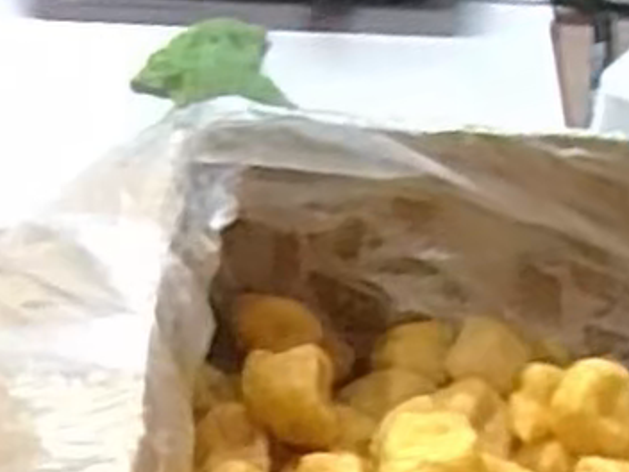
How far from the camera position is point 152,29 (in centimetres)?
99.0

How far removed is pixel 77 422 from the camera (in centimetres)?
50.1

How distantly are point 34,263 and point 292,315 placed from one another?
0.149 meters

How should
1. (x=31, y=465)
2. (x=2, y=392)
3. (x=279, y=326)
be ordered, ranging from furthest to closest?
(x=279, y=326)
(x=2, y=392)
(x=31, y=465)

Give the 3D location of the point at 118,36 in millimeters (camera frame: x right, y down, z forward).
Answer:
(-152, -155, 1000)

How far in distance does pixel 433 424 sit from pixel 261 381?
0.087 meters

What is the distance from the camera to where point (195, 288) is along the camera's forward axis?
569mm

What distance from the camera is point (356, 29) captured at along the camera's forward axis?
3.248 feet

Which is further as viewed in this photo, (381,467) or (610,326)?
(610,326)

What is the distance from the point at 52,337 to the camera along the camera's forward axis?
1.824 ft

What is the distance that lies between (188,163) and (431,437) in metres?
0.168

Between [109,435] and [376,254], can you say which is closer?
[109,435]

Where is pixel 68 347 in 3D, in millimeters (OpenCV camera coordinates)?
(-102, 47, 542)

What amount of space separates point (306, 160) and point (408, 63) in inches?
14.79

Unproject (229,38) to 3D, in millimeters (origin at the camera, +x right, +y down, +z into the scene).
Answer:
(-61, -143, 938)

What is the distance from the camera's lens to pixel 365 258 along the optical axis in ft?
2.322

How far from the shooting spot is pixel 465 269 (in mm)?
716

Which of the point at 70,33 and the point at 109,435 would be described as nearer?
the point at 109,435

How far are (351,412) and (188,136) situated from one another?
177 mm

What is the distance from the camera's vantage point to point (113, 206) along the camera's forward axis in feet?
1.915

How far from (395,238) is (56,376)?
0.230 meters

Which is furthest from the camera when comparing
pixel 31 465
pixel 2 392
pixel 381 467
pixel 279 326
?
pixel 279 326

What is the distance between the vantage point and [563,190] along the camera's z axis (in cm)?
67.3
